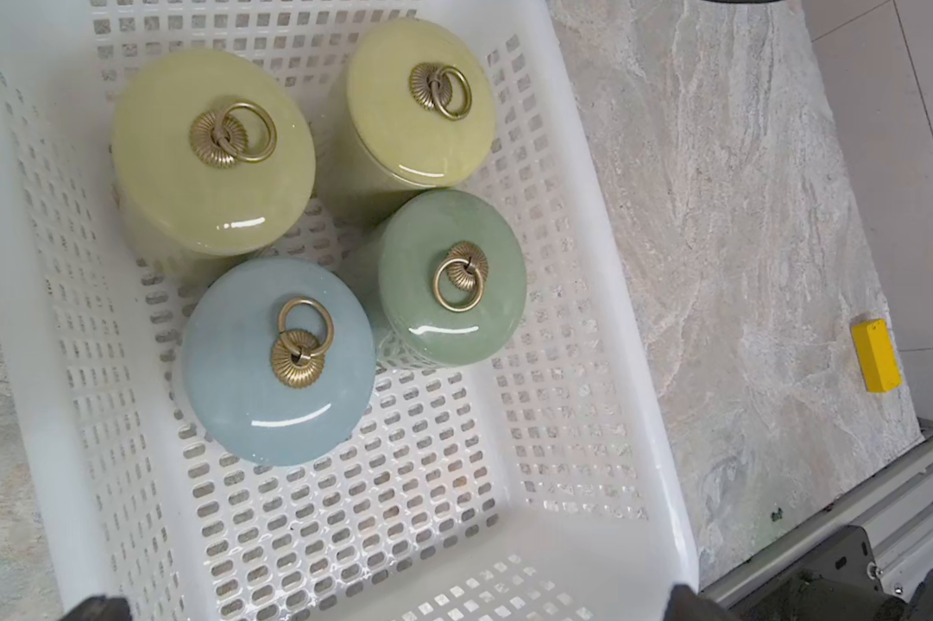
In this photo, the way the green canister near (x=438, y=272) must go, left or right, to reach the pale blue tea canister near (x=278, y=337) is left.
The basket near (x=399, y=611) reaches the pale blue tea canister near (x=278, y=337) after moving, by the camera's directions, 4.6 centimetres to the left, 14.1 centimetres up and 8.1 centimetres back.
